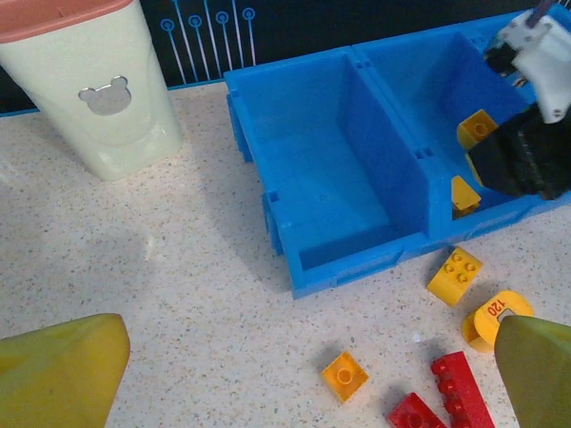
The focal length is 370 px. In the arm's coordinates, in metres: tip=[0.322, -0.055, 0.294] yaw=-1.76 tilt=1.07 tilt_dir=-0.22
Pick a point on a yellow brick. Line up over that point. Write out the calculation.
Yellow brick: pixel (460, 270)
Going straight down, the gripper lands at: (296, 416)
Offset right in the picture ≈ 0.167 m
Offset up in the picture ≈ 0.133 m
Picture right, in the arm's axes = (cos(yaw), sin(yaw)) = (cos(-1.76), sin(-1.76)) = (-0.188, -0.982)
Picture up, in the arm's axes = (-sin(yaw), cos(yaw)) = (0.982, -0.188)
Move = offset right · picture right + offset up · picture up = 0.167 · (-0.188, -0.982) + 0.133 · (0.982, -0.188) = (0.099, -0.189) m
Target = tip + move = (0.322, -0.055) + (0.099, -0.189) = (0.421, -0.244) m
Length of the move = √(0.099² + (-0.189)²) = 0.213 m
Lined up before the move (within 0.02 m)? 0.213 ≥ 0.02, so no
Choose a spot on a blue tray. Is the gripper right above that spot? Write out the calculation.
Blue tray: pixel (345, 130)
Going straight down, the gripper lands at: (296, 416)
Offset right in the picture ≈ 0.058 m
Offset up in the picture ≈ 0.333 m
Picture right, in the arm's axes = (cos(yaw), sin(yaw)) = (cos(-1.76), sin(-1.76)) = (-0.188, -0.982)
Picture up, in the arm's axes = (-sin(yaw), cos(yaw)) = (0.982, -0.188)
Move = offset right · picture right + offset up · picture up = 0.058 · (-0.188, -0.982) + 0.333 · (0.982, -0.188) = (0.316, -0.120) m
Target = tip + move = (0.322, -0.055) + (0.316, -0.120) = (0.638, -0.175) m
Length of the move = √(0.316² + (-0.120)²) = 0.338 m
Lined up (within 0.02 m)? 0.338 ≥ 0.02, so no
